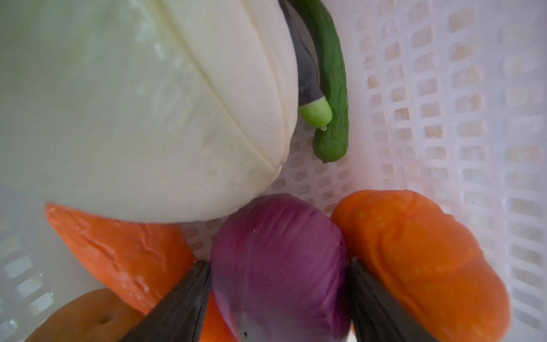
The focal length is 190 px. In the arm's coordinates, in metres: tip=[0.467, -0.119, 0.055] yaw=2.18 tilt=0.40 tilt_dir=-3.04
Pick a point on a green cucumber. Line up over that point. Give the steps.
Green cucumber: at (331, 89)
Where the gripper would land: (275, 272)
Offset right in the picture: about 0.040 m
Offset up in the picture: about 0.089 m
Picture right, in the arm's axes = (cos(yaw), sin(yaw)) = (cos(2.18), sin(2.18)) = (-0.572, 0.820)
Picture up, in the arm's axes = (-sin(yaw), cos(yaw)) = (-0.820, -0.572)
Move = offset right * picture right + offset up * picture up = 0.040 * (-0.572, 0.820) + 0.089 * (-0.820, -0.572) = (-0.096, -0.018) m
Goal = tip + move = (0.467, -0.119) + (-0.096, -0.018) = (0.371, -0.137) m
Length of the move = sqrt((-0.096)^2 + (-0.018)^2) = 0.098 m
Lined up to begin with (within 0.02 m)? 0.098 >= 0.02, so no
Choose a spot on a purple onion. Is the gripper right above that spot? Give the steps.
Purple onion: at (278, 237)
Where the gripper would land: (275, 272)
Offset right in the picture: about -0.002 m
Offset up in the picture: about 0.025 m
Picture right, in the arm's axes = (cos(yaw), sin(yaw)) = (cos(2.18), sin(2.18)) = (-0.572, 0.820)
Picture up, in the arm's axes = (-sin(yaw), cos(yaw)) = (-0.820, -0.572)
Move = offset right * picture right + offset up * picture up = -0.002 * (-0.572, 0.820) + 0.025 * (-0.820, -0.572) = (-0.019, -0.016) m
Goal = tip + move = (0.467, -0.119) + (-0.019, -0.016) = (0.448, -0.135) m
Length of the move = sqrt((-0.019)^2 + (-0.016)^2) = 0.025 m
Lined up (within 0.02 m)? 0.025 >= 0.02, so no
